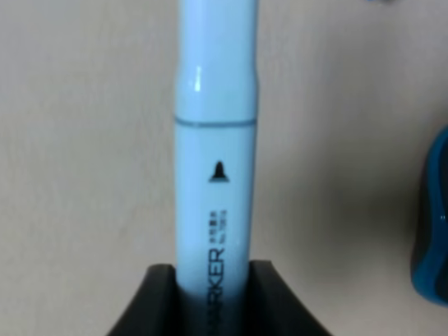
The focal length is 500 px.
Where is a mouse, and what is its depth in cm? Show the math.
Position in the image: (430, 250)
Edge pixels: (429, 150), (429, 300)
Size in pixels = 300 − 150 = 150 px
Actual size ≈ 7.4 cm
Distance = focal length × actual size / size in pixels = 500 × 7.4 / 150 = 24.7 cm
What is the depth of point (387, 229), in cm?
25.8
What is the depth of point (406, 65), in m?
0.236
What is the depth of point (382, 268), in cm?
26.5
